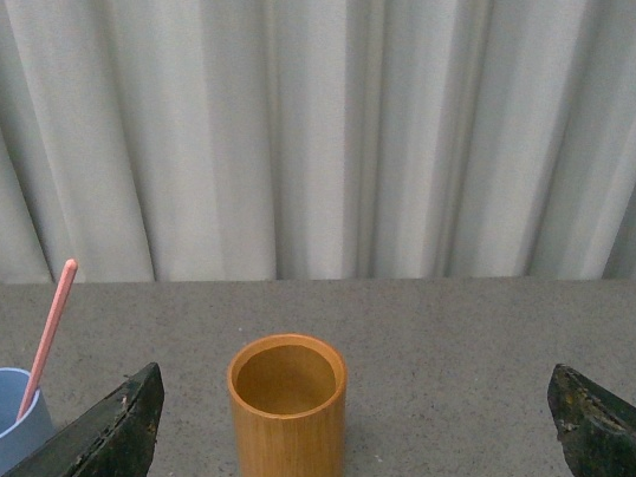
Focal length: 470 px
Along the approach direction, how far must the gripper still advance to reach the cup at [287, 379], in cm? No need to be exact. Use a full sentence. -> Along the gripper's pointing direction, the cup at [287, 379] lies ahead of the fingertips by 19 cm.
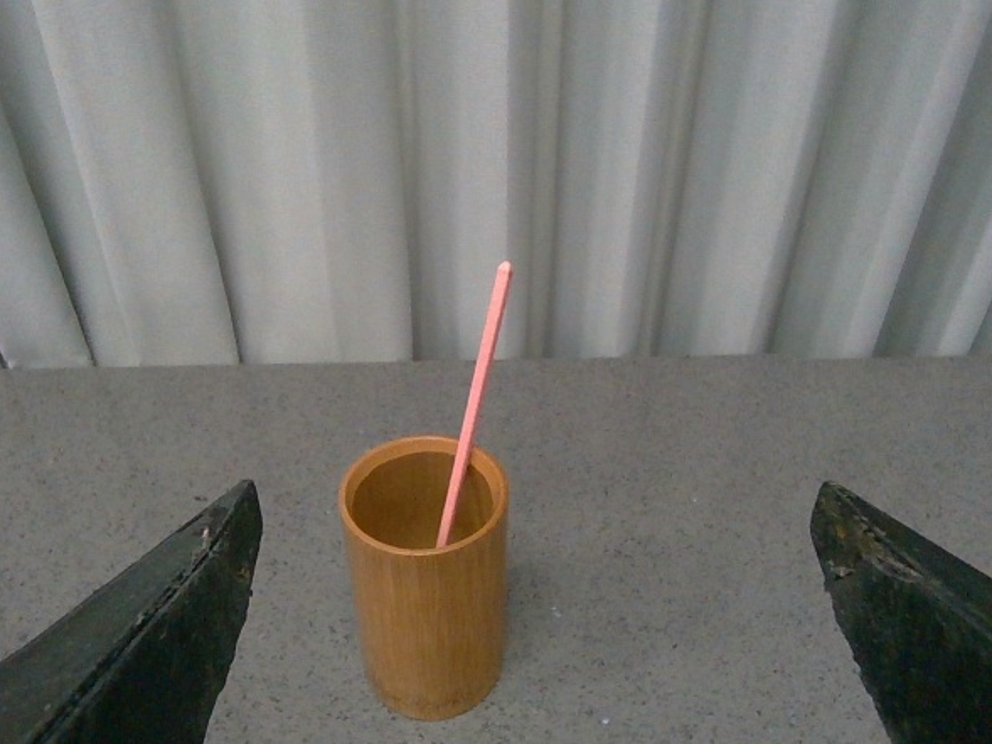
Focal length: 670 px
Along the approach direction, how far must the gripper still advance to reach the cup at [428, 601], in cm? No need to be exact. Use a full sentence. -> Along the gripper's pointing direction, the cup at [428, 601] lies ahead of the fingertips by 13 cm.
